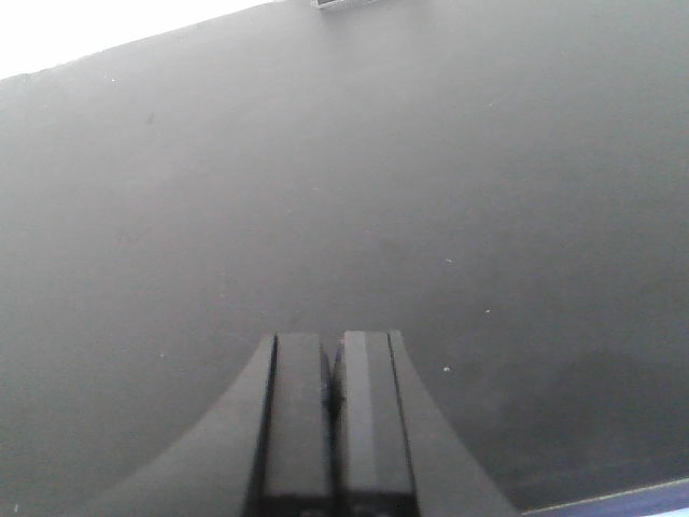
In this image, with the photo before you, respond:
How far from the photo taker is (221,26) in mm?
741

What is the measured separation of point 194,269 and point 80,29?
1.927 feet

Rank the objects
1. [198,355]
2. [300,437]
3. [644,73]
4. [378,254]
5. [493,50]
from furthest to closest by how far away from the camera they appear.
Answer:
[493,50], [644,73], [378,254], [198,355], [300,437]

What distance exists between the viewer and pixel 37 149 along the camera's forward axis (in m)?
0.583

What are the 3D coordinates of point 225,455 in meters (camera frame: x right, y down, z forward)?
(-0.015, 0.031, 0.075)

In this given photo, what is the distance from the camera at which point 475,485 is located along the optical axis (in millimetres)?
71

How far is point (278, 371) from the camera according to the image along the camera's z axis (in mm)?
101

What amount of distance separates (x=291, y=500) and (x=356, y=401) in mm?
22

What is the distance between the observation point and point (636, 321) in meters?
0.246

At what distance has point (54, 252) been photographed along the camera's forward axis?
1.367 feet

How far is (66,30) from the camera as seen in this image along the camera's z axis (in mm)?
767

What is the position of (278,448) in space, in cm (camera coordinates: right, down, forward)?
(-0.8, 3.3, 8.1)

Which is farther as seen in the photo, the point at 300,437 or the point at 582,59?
the point at 582,59

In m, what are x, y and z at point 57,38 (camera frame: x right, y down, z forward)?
(-0.395, -0.283, 0.771)

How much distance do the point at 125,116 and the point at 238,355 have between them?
397 mm

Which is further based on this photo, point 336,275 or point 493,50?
point 493,50

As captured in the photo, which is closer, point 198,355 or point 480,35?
point 198,355

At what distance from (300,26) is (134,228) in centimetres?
37.8

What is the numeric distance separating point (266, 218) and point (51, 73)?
57.6cm

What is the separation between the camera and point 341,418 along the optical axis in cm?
9.0

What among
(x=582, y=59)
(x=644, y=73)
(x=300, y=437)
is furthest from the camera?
(x=582, y=59)

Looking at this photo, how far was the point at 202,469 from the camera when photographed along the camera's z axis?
71 mm

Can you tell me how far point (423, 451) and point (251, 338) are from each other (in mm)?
227
